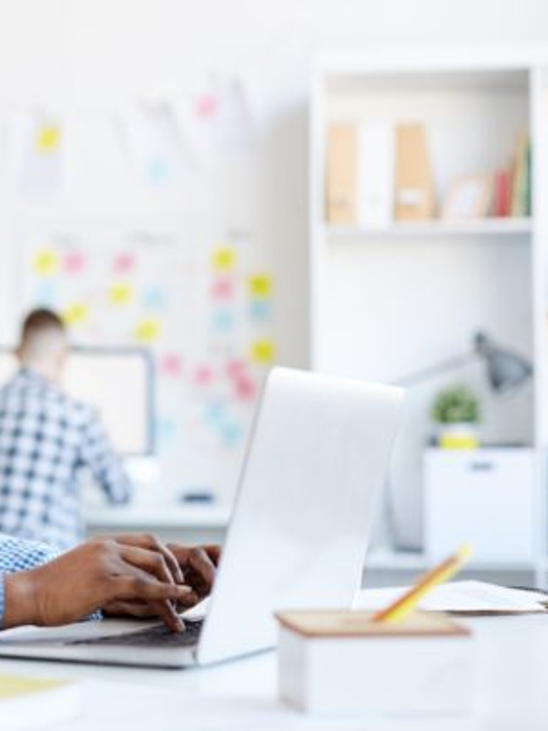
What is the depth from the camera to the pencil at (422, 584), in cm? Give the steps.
Edge pixels: (378, 623), (471, 547)
Actual span parallel to the image plane: about 8.5 cm
Span in pixels = sqrt((471 - 378)^2 + (623 - 547)^2) = 120 px
Focal length: about 1620 px
Distance = focal length * actual span / span in pixels = 1620 * 8.5 / 120 = 114.8 cm
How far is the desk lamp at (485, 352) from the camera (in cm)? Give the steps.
Edge pixels: (411, 374), (528, 380)
Actual span parallel to the image plane: about 34.0 cm
Span in pixels = sqrt((528 - 411)^2 + (380 - 374)^2) = 117 px
Distance = focal length * actual span / span in pixels = 1620 * 34.0 / 117 = 470.8 cm
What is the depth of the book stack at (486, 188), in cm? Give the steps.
Edge pixels: (523, 129), (523, 217)
Actual span parallel to the image plane: about 25.8 cm
Span in pixels = 217 - 129 = 88 px
Distance = focal length * actual span / span in pixels = 1620 * 25.8 / 88 = 475.0 cm
